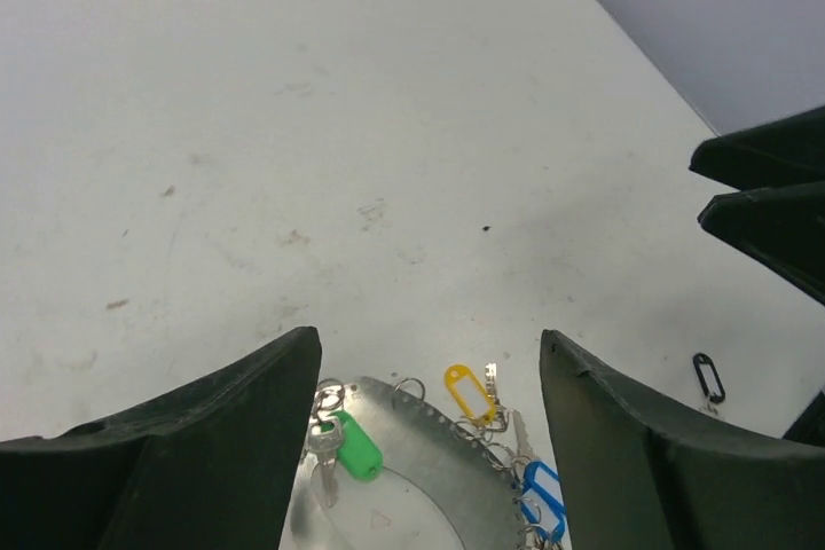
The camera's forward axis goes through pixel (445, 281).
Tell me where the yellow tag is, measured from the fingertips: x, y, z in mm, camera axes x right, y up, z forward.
(24, -67, 218)
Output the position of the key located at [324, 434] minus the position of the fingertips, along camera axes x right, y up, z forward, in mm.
(-72, -82, 169)
